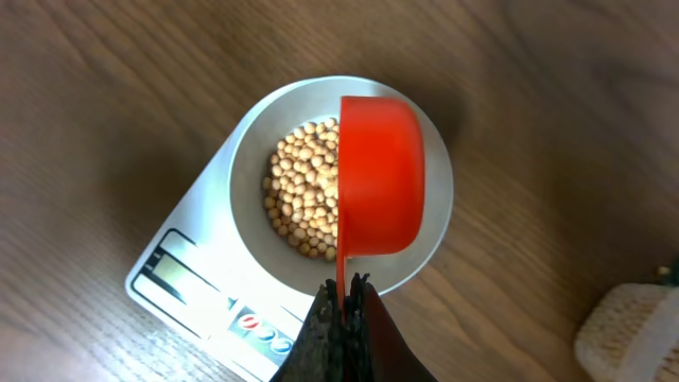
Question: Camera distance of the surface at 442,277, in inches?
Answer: 10.6 in or so.

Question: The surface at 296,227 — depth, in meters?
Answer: 0.216 m or so.

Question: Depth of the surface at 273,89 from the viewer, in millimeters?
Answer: The camera is 264 mm from the surface at 273,89.

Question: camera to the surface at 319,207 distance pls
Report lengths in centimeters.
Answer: The camera is 21.6 cm from the surface at 319,207.

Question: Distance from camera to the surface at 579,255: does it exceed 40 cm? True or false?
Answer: false

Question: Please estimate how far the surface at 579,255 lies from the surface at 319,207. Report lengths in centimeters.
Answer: I'd say 22.1 cm.

